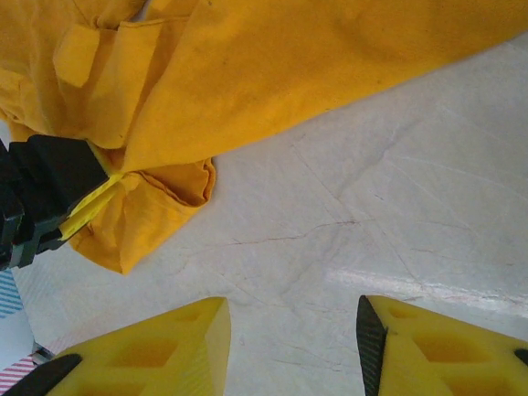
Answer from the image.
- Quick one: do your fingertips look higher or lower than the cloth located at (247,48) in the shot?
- lower
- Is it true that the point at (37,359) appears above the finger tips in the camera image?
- no
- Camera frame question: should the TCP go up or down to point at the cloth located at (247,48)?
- up
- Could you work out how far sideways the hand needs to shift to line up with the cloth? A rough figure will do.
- left by 24mm
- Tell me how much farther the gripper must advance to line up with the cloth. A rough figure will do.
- 135mm
